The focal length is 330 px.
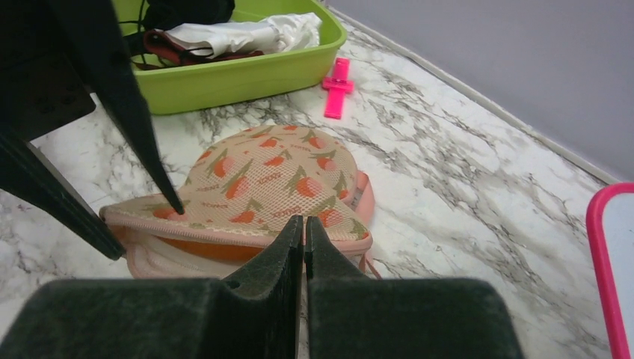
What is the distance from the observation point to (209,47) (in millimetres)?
435

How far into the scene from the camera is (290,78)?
1.578 ft

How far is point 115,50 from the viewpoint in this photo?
0.131m

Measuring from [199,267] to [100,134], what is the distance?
34.7cm

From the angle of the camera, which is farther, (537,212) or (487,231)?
(537,212)

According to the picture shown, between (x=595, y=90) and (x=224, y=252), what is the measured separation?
0.553m

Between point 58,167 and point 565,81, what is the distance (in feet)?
2.268

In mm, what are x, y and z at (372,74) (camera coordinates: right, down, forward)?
(96, -193, 581)

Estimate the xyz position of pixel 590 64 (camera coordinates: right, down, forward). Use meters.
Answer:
(0.379, -0.164, 0.448)

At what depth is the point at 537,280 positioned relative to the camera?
0.336 metres

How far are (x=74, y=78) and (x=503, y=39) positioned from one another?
58.7cm

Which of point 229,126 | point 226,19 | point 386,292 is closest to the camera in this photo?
point 386,292

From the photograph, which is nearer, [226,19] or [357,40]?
[226,19]

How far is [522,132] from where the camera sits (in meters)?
0.510

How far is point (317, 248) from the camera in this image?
0.102 m

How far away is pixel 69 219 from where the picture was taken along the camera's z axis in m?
0.138

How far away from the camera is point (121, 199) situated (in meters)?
0.351

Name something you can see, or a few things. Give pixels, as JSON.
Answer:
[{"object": "laundry bag", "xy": [262, 188]}]
